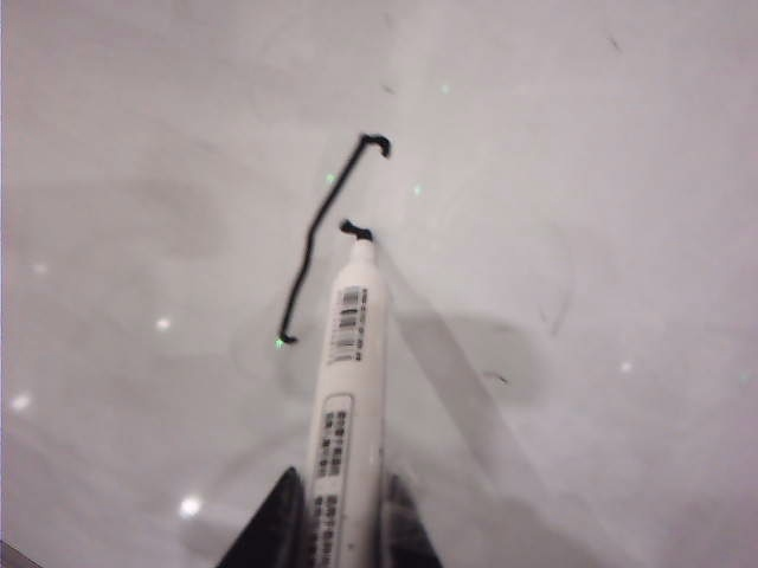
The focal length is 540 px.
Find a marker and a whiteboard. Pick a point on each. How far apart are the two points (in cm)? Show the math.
Marker: at (347, 379), depth ≈ 11.2 cm
Whiteboard: at (616, 176), depth ≈ 13.7 cm
Difference in the image plane ≈ 8.1 cm
Depth difference = 13.7 − 11.2 = 2.5 cm
Total distance = √(difference in the image plane² + depth difference²) = √(8.1² + 2.5²) = 8.5 cm
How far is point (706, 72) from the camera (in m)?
0.124
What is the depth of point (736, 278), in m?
0.134
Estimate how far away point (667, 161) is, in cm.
13.2
